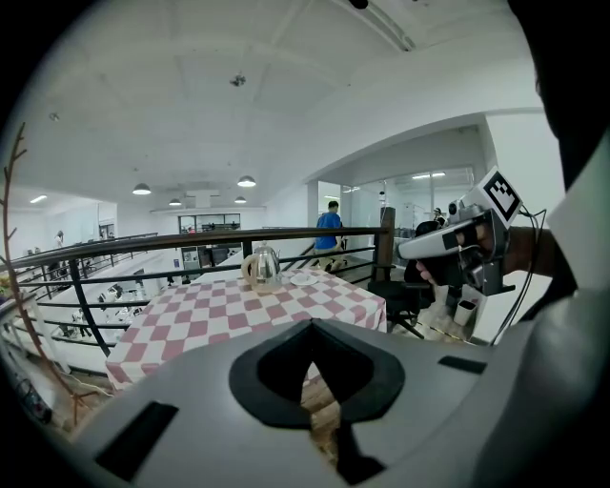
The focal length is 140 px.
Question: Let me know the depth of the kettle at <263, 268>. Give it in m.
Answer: 0.66 metres.

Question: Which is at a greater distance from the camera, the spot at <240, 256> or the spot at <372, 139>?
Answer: The spot at <240, 256>.

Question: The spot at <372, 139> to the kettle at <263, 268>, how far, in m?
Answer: 2.10 metres.

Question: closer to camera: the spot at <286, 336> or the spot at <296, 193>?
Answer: The spot at <286, 336>.

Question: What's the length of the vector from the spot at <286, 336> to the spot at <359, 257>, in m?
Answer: 4.20 metres.

